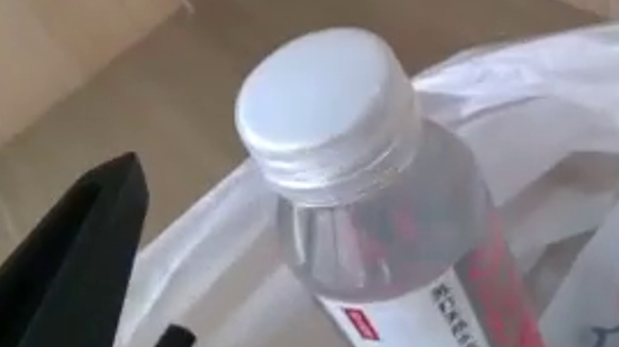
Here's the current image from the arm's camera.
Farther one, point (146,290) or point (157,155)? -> Point (157,155).
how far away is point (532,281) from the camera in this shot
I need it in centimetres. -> Approx. 32.8 centimetres.
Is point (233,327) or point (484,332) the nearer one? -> Point (484,332).
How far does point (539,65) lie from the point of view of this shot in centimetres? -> Approx. 25.6 centimetres.
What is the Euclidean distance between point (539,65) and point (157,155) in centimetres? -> Approx. 31.5 centimetres.
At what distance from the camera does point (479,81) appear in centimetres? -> Approx. 28.1 centimetres.
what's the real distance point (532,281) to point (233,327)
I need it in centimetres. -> Approx. 13.3 centimetres.
